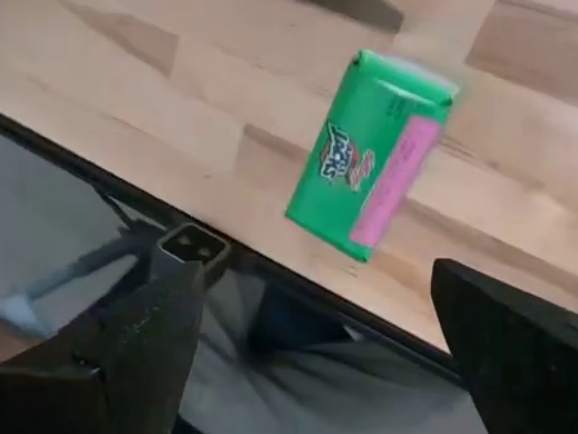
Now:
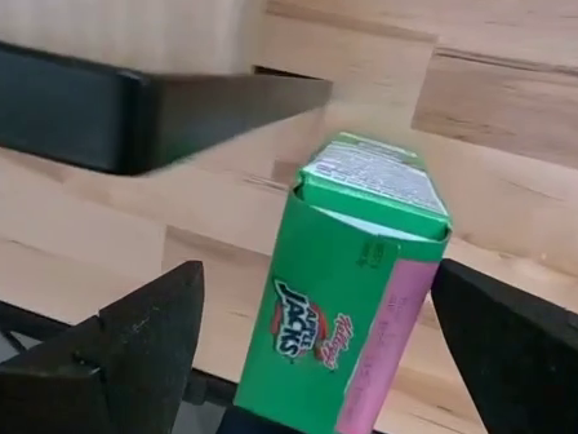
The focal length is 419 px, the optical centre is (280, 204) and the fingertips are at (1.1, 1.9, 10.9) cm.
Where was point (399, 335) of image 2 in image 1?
[406, 171]
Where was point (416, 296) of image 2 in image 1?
[422, 145]
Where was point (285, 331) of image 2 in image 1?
[329, 160]
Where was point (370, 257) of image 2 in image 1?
[395, 109]
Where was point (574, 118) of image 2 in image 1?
out of view
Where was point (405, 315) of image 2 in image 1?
[413, 158]
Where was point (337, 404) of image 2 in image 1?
[353, 217]
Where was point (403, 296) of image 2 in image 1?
[412, 142]
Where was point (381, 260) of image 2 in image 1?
[401, 112]
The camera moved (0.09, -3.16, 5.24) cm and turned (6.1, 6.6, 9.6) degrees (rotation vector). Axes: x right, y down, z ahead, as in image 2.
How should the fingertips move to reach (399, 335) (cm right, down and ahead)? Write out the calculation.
Same point in image 1: (406, 171)
Lens distortion: small
Without the rotation = (406, 171) rotated by (-6.1, -6.6, -9.6) degrees = (351, 200)
Shift in y = 200 - 335 = -135 px
Pixels from centre = 200 - 204 = -4 px
Depth = (focal length · move down - pixels from centre · move ahead) / shift = (419 · (-3.16) - (-4) · 5.24) / (-135) = (-1324.04 - (-20.96)) / (-135) = -1303.08 / (-135) = 9.7 cm
Right of the camera = (x - centre x) · depth / focal length = (399 - 280) · 9.7 / 419 = 2.8 cm
Down from the camera = (y - centre y) · depth / focal length = (335 - 204) · 9.7 / 419 = 3.0 cm
From the fingertips = (right, down, depth) - fingertips = (2.8, 3.0, 9.7) - (1.1, 1.9, 10.9) = (1.7, 1.1, -1.2) cm
Would closing now pinch that exact spot? yes
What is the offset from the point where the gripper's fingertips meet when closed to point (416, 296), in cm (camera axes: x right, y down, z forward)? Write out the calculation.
Same point in image 1: (422, 145)
Lens distortion: small
Without the rotation = (422, 145) rotated by (-6.1, -6.6, -9.6) degrees = (361, 173)
Shift in y = 173 - 296 = -123 px
Pixels from centre = 173 - 204 = -31 px
Depth = (focal length · move down - pixels from centre · move ahead) / shift = (419 · (-3.16) - (-31) · 5.24) / (-123) = (-1324.04 - (-162.44)) / (-123) = -1161.6 / (-123) = 9.4 cm
Right of the camera = (x - centre x) · depth / focal length = (416 - 280) · 9.4 / 419 = 3.1 cm
Down from the camera = (y - centre y) · depth / focal length = (296 - 204) · 9.4 / 419 = 2.1 cm
From the fingertips = (right, down, depth) - fingertips = (3.1, 2.1, 9.4) - (1.1, 1.9, 10.9) = (2.0, 0.2, -1.5) cm
Would closing now pinch that exact spot? maybe
